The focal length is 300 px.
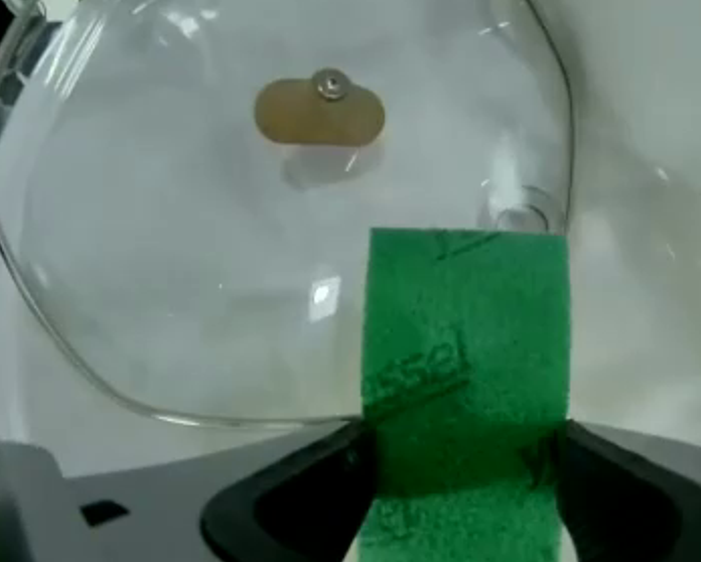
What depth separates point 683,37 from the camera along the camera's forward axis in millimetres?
56

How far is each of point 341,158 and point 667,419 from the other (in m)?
0.256

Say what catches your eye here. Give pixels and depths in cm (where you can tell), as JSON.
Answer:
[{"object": "brown knob", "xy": [321, 113]}, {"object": "green scouring sponge", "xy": [464, 373], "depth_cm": 9.0}]

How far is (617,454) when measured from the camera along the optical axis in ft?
0.148

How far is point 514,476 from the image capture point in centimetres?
7.5

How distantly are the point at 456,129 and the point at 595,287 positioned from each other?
0.460 feet

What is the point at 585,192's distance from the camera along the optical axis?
0.149 m

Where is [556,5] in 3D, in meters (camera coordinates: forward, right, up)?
(0.124, 0.117, 0.186)

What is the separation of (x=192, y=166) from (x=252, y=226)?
6.1 cm

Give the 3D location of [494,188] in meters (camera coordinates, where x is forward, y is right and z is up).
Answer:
(0.179, 0.092, 0.063)

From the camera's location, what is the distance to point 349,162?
201mm

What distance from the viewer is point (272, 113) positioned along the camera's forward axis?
0.528 feet

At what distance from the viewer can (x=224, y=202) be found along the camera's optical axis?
0.672 ft

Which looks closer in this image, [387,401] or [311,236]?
[387,401]

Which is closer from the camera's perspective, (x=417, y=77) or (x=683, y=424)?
(x=683, y=424)

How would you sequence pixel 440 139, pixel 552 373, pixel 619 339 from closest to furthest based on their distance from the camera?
1. pixel 552 373
2. pixel 619 339
3. pixel 440 139

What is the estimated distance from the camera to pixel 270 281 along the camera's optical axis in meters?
0.206

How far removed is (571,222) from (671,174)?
6.9 cm
